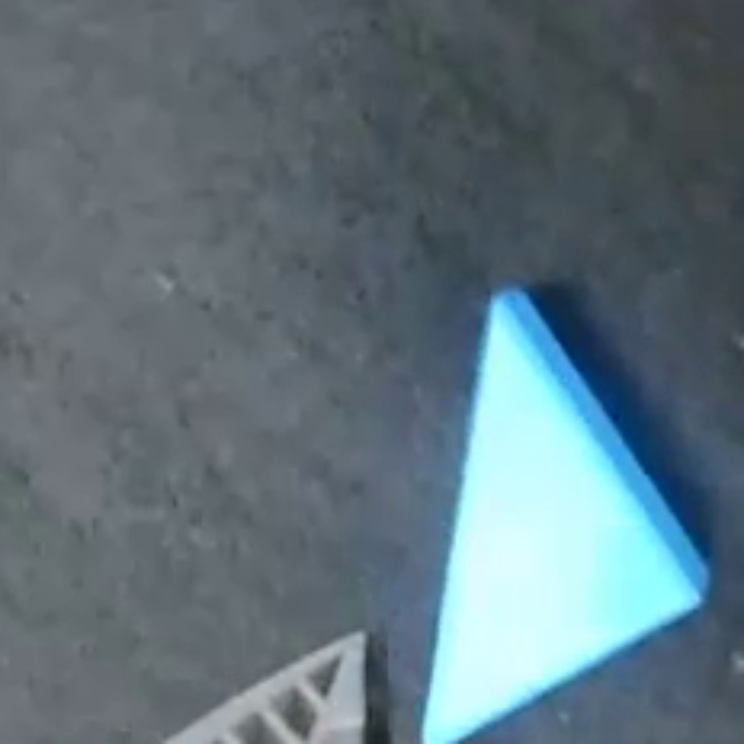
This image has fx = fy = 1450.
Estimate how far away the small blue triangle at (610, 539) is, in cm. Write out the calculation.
Real size ≈ 2.4 cm
Endpoints: (455, 515), (705, 554)
Size in pixels = sqrt((705 - 455)^2 + (554 - 515)^2) = 253 px
Distance from the camera = focal length * real size / size in pixels = 1450 * 2.4 / 253 = 13.8 cm
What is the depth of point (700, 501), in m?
0.144
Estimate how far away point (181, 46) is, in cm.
14.7
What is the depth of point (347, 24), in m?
0.142
